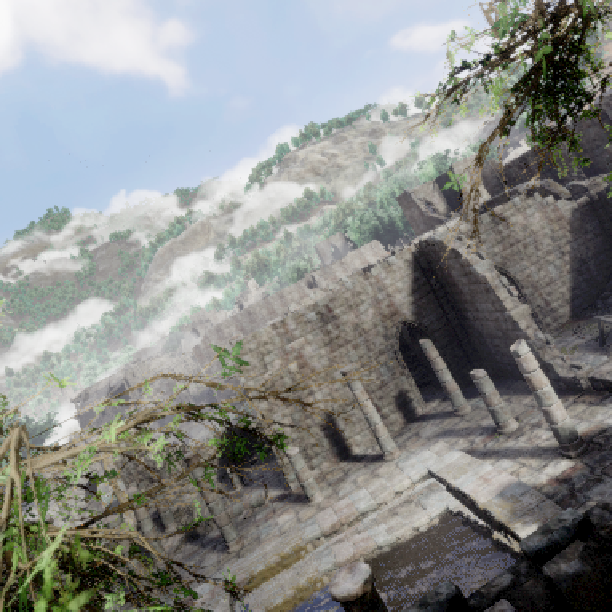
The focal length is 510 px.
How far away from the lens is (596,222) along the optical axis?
26436 mm

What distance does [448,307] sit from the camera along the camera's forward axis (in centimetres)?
2478

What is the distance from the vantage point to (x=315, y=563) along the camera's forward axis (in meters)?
17.4

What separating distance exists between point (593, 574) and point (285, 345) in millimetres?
19829

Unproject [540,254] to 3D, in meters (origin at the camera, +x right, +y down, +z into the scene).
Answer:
(11.68, -2.67, 25.96)

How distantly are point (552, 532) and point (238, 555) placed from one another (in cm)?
1726

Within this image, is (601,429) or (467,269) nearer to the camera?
(601,429)

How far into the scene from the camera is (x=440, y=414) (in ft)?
76.7

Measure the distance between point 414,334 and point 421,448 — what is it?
6519 mm

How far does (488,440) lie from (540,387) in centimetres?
445

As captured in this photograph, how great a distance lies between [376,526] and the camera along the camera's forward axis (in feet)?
58.0

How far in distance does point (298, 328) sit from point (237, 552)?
9.17 m

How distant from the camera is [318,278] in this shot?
73.9m

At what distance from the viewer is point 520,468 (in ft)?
52.3

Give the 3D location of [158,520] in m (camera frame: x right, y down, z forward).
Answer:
(-7.92, 11.23, 28.71)

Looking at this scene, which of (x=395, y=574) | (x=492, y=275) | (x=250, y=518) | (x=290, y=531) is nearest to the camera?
(x=395, y=574)

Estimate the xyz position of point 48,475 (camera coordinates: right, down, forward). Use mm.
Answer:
(-19745, 12720, 40282)

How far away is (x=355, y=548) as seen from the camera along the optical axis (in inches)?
670

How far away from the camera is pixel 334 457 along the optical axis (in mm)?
24142

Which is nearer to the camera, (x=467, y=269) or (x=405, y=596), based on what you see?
(x=405, y=596)

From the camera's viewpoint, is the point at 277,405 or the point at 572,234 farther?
the point at 572,234

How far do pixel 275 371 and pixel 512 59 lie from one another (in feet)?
70.0

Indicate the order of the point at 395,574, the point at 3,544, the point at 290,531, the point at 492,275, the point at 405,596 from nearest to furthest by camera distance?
the point at 3,544 < the point at 405,596 < the point at 395,574 < the point at 290,531 < the point at 492,275
